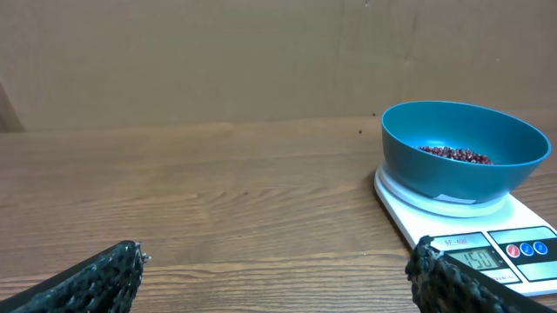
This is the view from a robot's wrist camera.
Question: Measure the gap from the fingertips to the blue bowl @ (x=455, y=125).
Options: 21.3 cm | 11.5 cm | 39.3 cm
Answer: 39.3 cm

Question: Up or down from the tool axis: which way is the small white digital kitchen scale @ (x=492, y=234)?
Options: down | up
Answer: down

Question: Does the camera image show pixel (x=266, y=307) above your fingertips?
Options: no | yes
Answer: no

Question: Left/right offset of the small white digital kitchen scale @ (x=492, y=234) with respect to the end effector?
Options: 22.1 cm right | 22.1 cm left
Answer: 22.1 cm right

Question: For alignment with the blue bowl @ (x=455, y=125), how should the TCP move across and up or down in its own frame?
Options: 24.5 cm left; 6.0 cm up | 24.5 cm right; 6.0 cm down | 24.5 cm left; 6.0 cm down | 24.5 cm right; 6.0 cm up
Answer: 24.5 cm right; 6.0 cm down

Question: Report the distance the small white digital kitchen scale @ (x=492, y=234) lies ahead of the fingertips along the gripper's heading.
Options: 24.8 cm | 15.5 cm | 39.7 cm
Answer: 15.5 cm

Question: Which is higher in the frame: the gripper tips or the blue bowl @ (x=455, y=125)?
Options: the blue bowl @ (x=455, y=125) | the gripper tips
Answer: the blue bowl @ (x=455, y=125)

